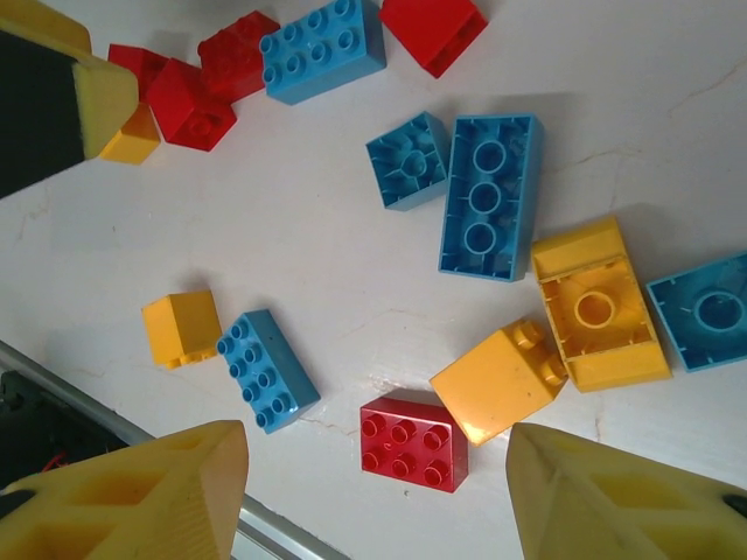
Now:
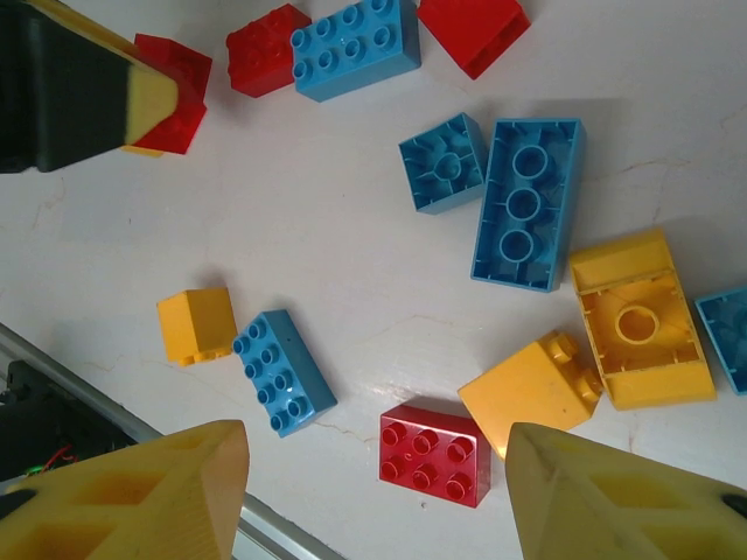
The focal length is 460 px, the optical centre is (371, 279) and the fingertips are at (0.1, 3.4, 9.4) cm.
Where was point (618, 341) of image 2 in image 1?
[578, 326]
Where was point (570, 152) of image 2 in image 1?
[526, 146]
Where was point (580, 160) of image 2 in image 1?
[538, 153]
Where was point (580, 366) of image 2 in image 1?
[547, 352]
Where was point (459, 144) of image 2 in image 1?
[425, 141]
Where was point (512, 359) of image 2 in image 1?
[479, 348]
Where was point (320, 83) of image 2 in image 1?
[290, 87]
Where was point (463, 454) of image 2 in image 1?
[439, 441]
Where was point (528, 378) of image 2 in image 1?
[494, 365]
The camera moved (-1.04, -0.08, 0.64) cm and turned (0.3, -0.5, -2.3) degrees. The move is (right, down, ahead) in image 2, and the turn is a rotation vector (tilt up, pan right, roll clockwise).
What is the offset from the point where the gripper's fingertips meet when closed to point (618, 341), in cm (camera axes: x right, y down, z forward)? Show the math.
Match in image 1: (578, 326)
Lens distortion: small
Corrected for the turn = (578, 326) rotated by (-0.3, 0.5, 2.3) degrees = (581, 337)
Parallax in x = 581 - 618 = -37 px
Pixels from centre = 581 - 371 = 210 px
Depth = (focal length · move right - pixels from centre · move ahead) / parallax = (460 · (-1.04) - 210 · 0.64) / (-37) = (-478.4 - 134.4) / (-37) = -612.8 / (-37) = 16.6 cm
Right of the camera = (x - centre x) · depth / focal length = (618 - 371) · 16.6 / 460 = 8.9 cm
Down from the camera = (y - centre y) · depth / focal length = (341 - 279) · 16.6 / 460 = 2.2 cm
Offset = (right, down, depth) - fingertips = (8.9, 2.2, 16.6) - (0.1, 3.4, 9.4) = (8.8, -1.2, 7.2) cm
Would closing now pinch that exact spot? no
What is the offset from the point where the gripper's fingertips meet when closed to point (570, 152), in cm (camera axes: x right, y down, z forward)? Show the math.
Match in image 1: (526, 146)
Lens distortion: small
Corrected for the turn = (526, 146) rotated by (-0.3, 0.5, 2.3) degrees = (535, 155)
Parallax in x = 535 - 570 = -35 px
Pixels from centre = 535 - 371 = 164 px
Depth = (focal length · move right - pixels from centre · move ahead) / parallax = (460 · (-1.04) - 164 · 0.64) / (-35) = (-478.4 - 104.96) / (-35) = -583.36 / (-35) = 16.7 cm
Right of the camera = (x - centre x) · depth / focal length = (570 - 371) · 16.7 / 460 = 7.2 cm
Down from the camera = (y - centre y) · depth / focal length = (152 - 279) · 16.7 / 460 = -4.6 cm
Offset = (right, down, depth) - fingertips = (7.2, -4.6, 16.7) - (0.1, 3.4, 9.4) = (7.1, -8.0, 7.3) cm
Would closing now pinch that exact spot? no
